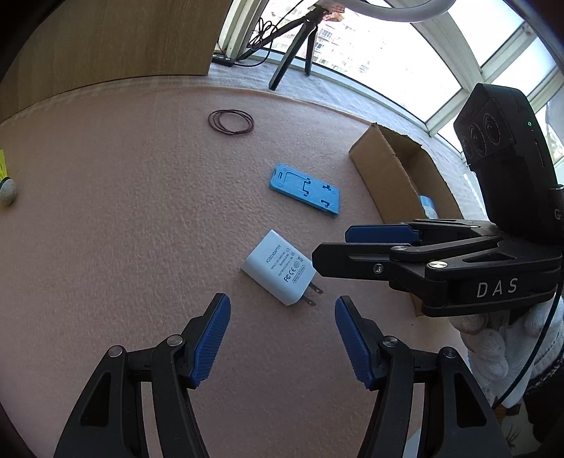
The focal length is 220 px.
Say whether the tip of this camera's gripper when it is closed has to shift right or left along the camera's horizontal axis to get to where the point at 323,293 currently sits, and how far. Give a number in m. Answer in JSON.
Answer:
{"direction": "right", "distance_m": 0.035}

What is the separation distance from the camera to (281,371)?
0.139 metres

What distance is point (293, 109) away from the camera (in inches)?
11.55

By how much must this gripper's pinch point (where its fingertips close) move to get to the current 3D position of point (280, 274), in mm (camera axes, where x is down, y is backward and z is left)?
(-11, -17, 2)

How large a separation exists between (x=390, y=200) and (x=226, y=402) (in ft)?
0.877

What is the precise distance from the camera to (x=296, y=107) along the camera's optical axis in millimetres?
299

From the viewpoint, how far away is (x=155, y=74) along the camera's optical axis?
21.6 cm

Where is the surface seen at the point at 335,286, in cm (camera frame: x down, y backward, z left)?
(4.2, -18.9, -4.7)

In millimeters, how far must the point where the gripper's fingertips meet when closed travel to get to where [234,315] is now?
42

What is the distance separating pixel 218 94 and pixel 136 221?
215 millimetres

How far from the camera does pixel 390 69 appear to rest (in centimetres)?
46.2

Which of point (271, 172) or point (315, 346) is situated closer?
point (315, 346)

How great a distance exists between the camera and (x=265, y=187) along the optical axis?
20.4 centimetres

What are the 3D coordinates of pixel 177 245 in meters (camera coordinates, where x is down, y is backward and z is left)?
(0.004, -0.148, 0.079)

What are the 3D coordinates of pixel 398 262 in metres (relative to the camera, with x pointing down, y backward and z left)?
(0.010, -0.087, -0.052)

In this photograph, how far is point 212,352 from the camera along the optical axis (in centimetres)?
8.1

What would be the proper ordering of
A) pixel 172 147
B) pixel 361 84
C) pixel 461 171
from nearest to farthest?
1. pixel 172 147
2. pixel 361 84
3. pixel 461 171

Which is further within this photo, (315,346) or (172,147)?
(172,147)

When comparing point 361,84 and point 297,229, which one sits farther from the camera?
point 361,84

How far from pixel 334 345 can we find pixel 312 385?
40 millimetres

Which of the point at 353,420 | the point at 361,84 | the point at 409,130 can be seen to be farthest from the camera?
the point at 409,130

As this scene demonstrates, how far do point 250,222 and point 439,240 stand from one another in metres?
0.152

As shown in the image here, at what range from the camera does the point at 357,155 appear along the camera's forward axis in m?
0.277

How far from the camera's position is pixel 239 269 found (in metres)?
0.161

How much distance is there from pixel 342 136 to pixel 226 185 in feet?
0.750

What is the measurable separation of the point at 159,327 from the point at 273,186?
15.6 cm

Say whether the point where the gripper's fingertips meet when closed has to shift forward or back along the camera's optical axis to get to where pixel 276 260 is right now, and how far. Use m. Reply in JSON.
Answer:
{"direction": "forward", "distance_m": 0.021}
